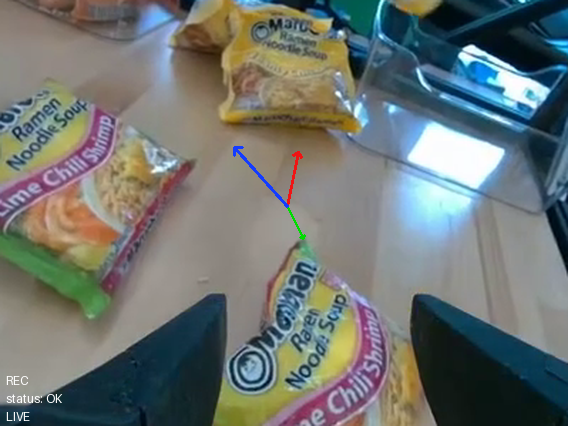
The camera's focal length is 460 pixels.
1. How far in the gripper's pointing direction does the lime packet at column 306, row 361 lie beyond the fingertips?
81 mm.
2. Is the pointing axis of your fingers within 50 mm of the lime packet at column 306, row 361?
Nope.
